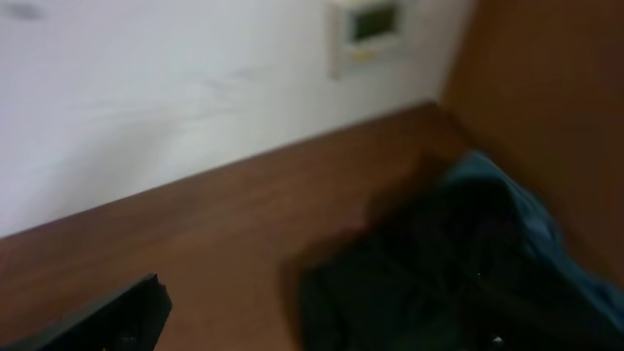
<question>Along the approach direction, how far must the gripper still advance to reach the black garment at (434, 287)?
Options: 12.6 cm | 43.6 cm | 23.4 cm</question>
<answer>23.4 cm</answer>
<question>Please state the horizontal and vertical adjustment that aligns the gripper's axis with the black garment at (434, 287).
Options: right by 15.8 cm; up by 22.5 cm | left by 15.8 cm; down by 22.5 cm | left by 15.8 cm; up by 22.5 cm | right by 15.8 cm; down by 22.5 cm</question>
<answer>right by 15.8 cm; down by 22.5 cm</answer>
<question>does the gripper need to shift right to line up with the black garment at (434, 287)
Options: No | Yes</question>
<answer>Yes</answer>
